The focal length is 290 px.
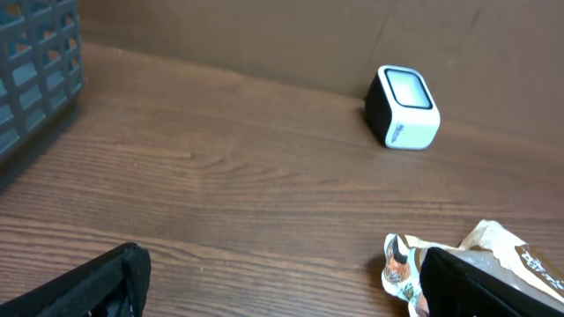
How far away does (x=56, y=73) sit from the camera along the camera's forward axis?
273mm

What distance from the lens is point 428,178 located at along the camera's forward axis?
413 millimetres

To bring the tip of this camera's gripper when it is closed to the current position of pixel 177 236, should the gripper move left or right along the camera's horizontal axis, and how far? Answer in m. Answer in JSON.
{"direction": "left", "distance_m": 0.095}

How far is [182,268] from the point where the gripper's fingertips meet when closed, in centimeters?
17.4

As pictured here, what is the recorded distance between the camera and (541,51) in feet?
1.678

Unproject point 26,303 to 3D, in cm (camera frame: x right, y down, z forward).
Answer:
(-5.2, 2.9, 5.7)

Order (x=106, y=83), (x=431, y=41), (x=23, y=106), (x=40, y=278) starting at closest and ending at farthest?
(x=40, y=278) → (x=23, y=106) → (x=106, y=83) → (x=431, y=41)

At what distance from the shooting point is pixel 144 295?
0.318 feet

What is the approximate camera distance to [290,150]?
394mm

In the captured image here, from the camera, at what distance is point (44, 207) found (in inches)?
9.92

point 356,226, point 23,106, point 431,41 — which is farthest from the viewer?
point 431,41

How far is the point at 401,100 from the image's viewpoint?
43.7 cm

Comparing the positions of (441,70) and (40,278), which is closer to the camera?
(40,278)

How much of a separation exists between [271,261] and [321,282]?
4.8cm

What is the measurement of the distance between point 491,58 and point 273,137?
0.442 m

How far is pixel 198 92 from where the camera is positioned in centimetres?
46.2

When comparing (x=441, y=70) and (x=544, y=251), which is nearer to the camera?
(x=544, y=251)

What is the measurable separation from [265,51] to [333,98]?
6.09 inches

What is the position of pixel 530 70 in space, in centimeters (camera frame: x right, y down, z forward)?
(46.7, -16.7, 53.4)

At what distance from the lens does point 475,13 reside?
0.476 m

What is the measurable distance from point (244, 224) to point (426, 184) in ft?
0.877

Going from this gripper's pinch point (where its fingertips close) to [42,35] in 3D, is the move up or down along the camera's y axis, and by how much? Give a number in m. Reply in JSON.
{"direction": "up", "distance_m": 0.140}

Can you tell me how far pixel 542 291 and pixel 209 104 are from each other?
0.443 metres

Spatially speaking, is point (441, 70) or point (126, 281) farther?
point (441, 70)

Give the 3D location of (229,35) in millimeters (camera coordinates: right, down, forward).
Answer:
(-97, -225, 518)

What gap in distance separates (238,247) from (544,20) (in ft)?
2.023

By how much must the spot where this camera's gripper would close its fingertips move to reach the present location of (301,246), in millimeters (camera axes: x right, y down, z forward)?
(19, 52, 184)
